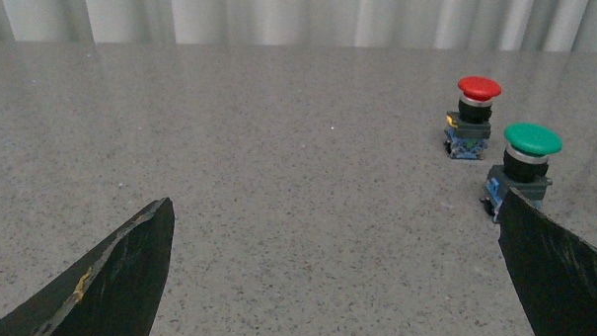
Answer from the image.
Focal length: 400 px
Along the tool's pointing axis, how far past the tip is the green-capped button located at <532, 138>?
It's 6.4 inches.
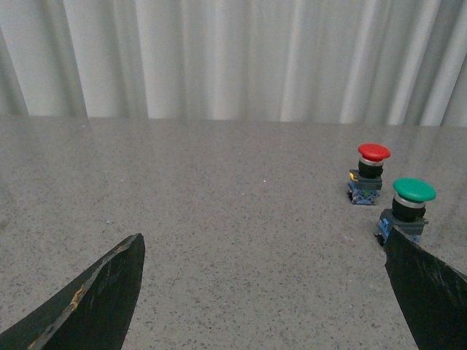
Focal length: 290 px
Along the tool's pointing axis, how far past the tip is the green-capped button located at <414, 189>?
It's 6.4 inches.
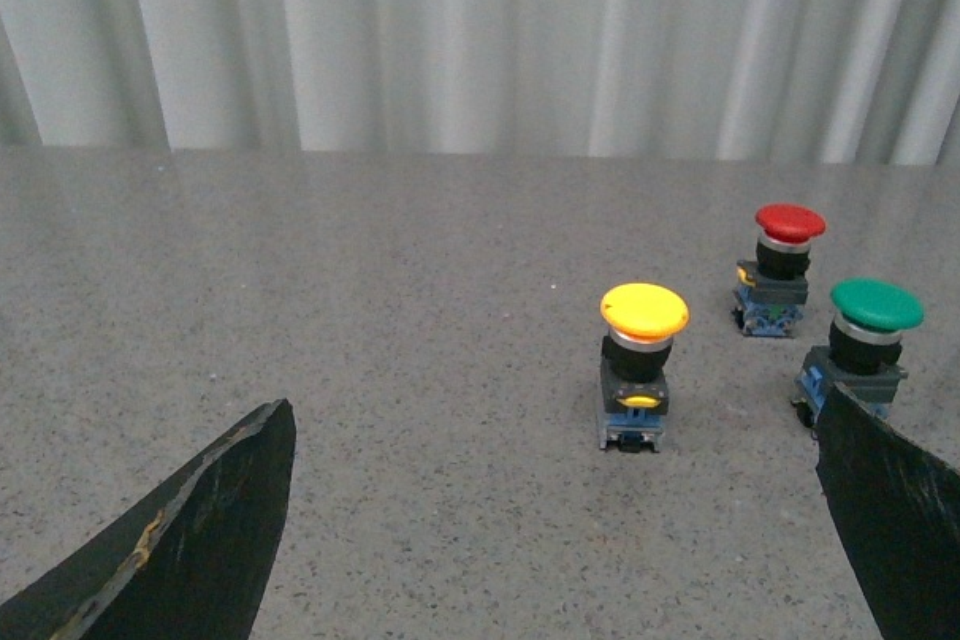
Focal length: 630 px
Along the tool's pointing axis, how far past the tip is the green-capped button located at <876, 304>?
It's 6.4 inches.
